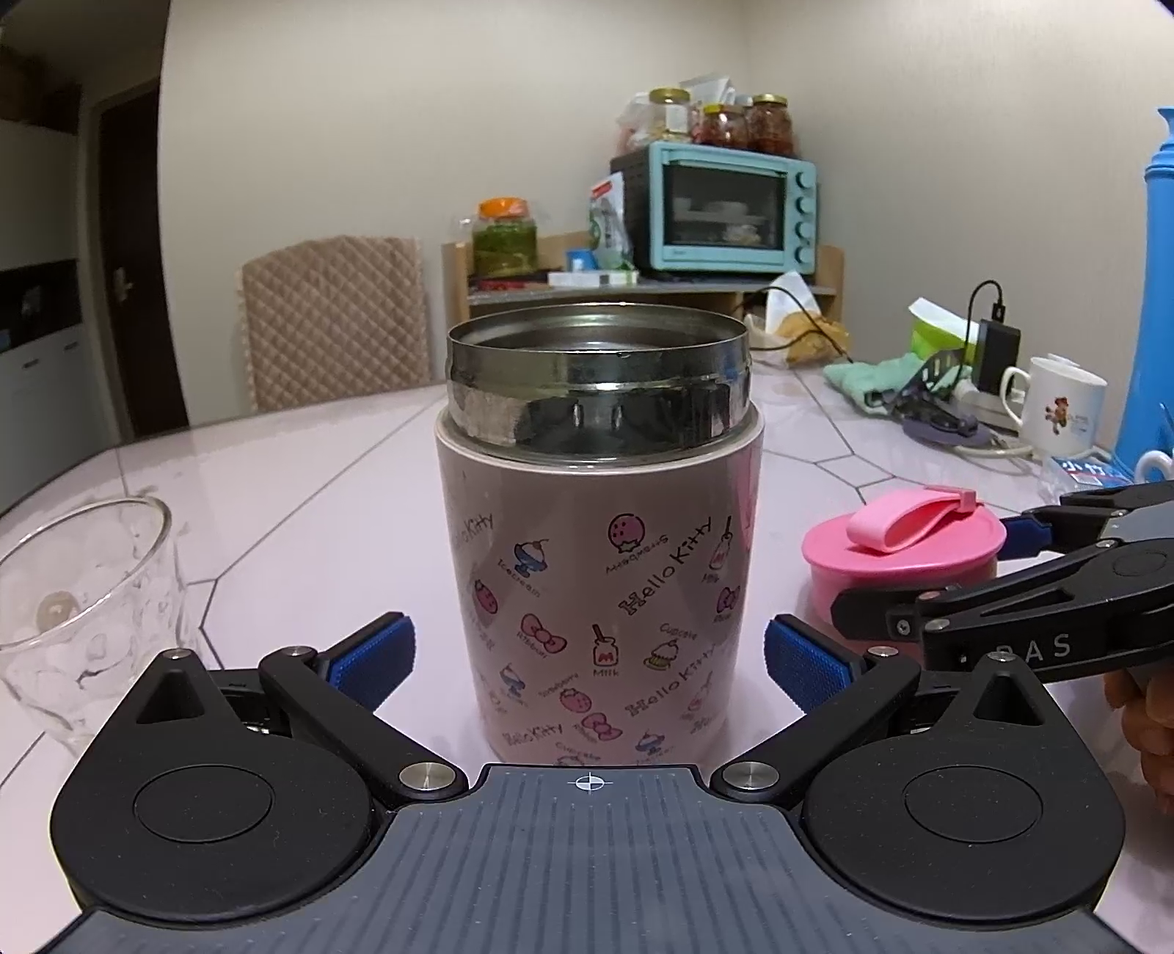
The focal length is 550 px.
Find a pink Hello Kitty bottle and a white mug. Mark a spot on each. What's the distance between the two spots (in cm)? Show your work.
Pink Hello Kitty bottle: pixel (601, 435), depth ≈ 10.4 cm
White mug: pixel (1054, 412), depth ≈ 32.2 cm
Offset in the image plane ≈ 37.7 cm
Depth offset = 32.2 - 10.4 = 21.8 cm
Straight-line distance = sqrt(offset in the image plane^2 + depth offset^2) = sqrt(37.7^2 + 21.8^2) = 43.5 cm
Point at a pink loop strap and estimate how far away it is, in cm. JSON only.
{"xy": [902, 518], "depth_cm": 18.3}
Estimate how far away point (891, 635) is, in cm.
14.9
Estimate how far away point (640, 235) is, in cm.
108.4
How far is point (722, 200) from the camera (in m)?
1.093
